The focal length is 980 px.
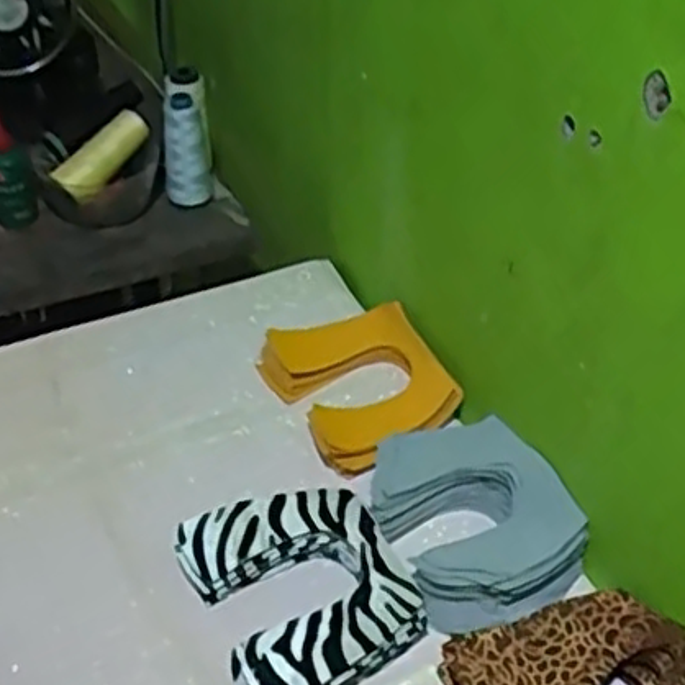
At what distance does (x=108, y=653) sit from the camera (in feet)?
2.06

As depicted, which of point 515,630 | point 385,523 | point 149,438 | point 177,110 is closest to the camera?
point 515,630

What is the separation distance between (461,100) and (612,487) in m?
0.28

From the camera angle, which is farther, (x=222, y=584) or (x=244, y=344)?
(x=244, y=344)

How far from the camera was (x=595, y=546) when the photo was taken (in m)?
0.67

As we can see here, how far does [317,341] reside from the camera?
0.83m

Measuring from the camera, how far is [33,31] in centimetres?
96.5

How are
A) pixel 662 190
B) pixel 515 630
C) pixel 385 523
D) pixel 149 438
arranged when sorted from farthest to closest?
pixel 149 438, pixel 385 523, pixel 515 630, pixel 662 190

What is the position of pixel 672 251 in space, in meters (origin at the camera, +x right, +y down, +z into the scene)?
(0.172, -0.047, 0.512)

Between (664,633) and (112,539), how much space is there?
0.38m

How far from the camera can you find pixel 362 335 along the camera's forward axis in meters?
0.83

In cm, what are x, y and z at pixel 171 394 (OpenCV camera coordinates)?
(-14.0, 4.2, 80.6)

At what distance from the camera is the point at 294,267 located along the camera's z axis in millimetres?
903

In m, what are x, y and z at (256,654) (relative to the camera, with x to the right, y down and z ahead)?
(-0.053, 0.192, 0.597)

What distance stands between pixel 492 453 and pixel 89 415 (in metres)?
0.32

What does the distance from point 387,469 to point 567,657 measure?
0.18m

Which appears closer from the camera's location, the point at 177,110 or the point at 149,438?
the point at 149,438

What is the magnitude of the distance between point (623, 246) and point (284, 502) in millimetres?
293

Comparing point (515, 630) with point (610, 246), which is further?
point (515, 630)

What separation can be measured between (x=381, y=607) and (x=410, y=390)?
0.696 ft

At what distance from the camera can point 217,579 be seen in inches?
25.48

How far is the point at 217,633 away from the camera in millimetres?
634

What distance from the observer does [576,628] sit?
0.61m
